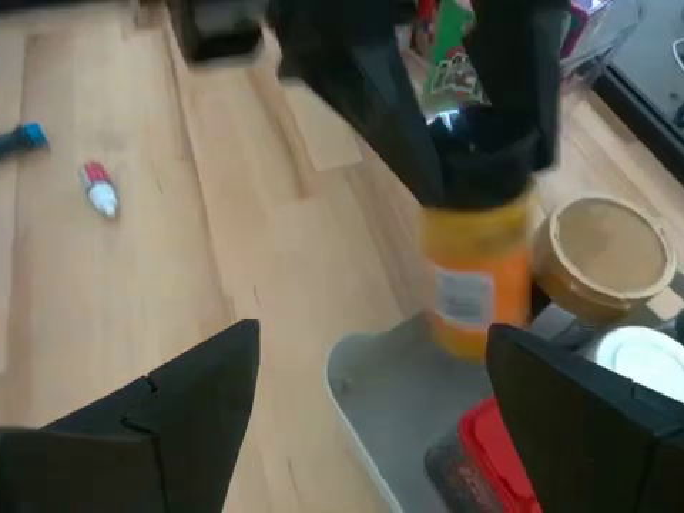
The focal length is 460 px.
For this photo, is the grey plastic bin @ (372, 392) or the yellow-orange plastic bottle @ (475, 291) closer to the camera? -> the yellow-orange plastic bottle
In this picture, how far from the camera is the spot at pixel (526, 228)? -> 176 millimeters
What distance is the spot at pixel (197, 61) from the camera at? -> 168 millimeters
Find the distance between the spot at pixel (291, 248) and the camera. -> 339 millimeters
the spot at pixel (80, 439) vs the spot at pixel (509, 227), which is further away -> the spot at pixel (509, 227)
